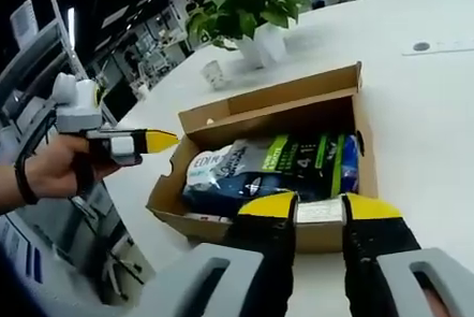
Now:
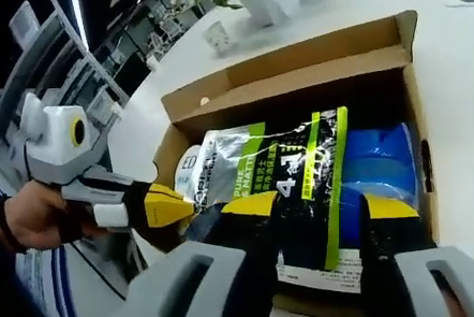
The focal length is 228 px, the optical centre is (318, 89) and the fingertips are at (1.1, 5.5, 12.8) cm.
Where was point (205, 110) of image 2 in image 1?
[211, 125]
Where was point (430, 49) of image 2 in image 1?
[384, 91]
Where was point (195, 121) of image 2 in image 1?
[204, 133]
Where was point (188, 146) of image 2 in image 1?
[199, 151]
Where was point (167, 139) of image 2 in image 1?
[182, 144]
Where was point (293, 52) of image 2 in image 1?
[278, 90]
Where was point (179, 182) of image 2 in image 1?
[191, 176]
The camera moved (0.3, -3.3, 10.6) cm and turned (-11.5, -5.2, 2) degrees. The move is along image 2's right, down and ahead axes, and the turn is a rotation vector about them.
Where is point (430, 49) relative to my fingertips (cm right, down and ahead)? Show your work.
Same point in image 1: (384, 91)
Lens distortion: too large to triangulate
Depth ≈ 27.1 cm
Right of the camera ≈ 14.8 cm
Down from the camera ≈ -5.3 cm
Offset = (right, down, depth) − fingertips = (14.8, -5.3, 27.1) − (1.1, 5.5, 12.8) = (13.7, -10.8, 14.3) cm
Would closing now pinch that exact spot? no
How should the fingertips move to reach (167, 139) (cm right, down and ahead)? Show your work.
Same point in image 1: (182, 144)
Lens distortion: too large to triangulate
Depth ≈ 24.3 cm
Right of the camera ≈ -19.5 cm
Down from the camera ≈ 6.4 cm
Offset = (right, down, depth) − fingertips = (-19.5, 6.4, 24.3) − (1.1, 5.5, 12.8) = (-20.6, 0.9, 11.5) cm
Would closing now pinch that exact spot? no
